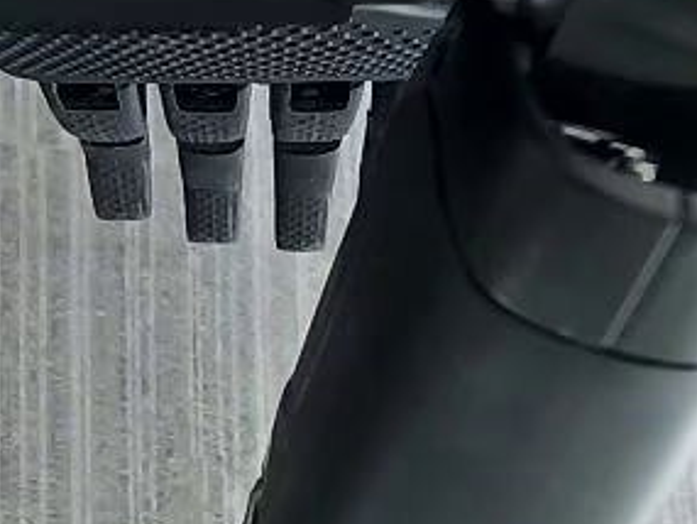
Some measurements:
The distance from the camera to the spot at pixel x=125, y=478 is 57.3 cm.
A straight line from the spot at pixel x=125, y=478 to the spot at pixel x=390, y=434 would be 55.8 cm long.
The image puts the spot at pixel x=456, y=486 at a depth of 6.9 cm.
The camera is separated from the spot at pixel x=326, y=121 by 14.3 cm.
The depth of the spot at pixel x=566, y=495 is 6.9 cm.
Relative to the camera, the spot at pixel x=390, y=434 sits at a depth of 6.9 cm.
